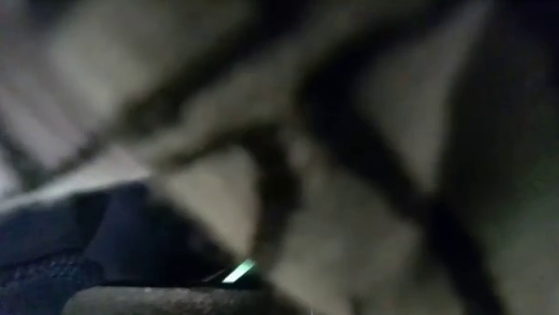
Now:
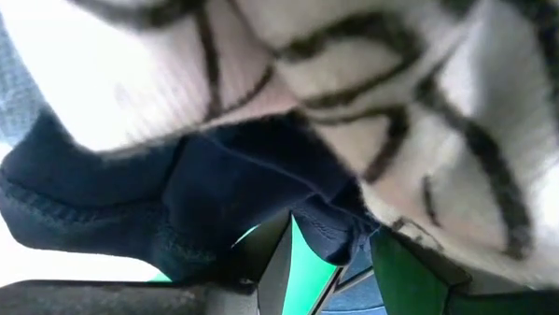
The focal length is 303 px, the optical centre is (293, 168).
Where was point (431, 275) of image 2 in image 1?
on the gripper
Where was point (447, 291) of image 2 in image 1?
on the gripper
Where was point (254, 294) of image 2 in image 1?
on the gripper
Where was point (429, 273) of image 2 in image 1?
on the gripper
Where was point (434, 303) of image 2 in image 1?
on the gripper
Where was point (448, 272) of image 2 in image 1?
on the gripper
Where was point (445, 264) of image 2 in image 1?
on the gripper
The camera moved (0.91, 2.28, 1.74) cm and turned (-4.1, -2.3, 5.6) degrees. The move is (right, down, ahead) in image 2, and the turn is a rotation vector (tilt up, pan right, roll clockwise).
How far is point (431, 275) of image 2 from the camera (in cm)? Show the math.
Match in image 1: it moves with the camera, so can't triangulate
Depth ≈ 6.2 cm
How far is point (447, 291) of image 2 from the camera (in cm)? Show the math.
Match in image 1: it moves with the camera, so can't triangulate
Depth ≈ 5.7 cm
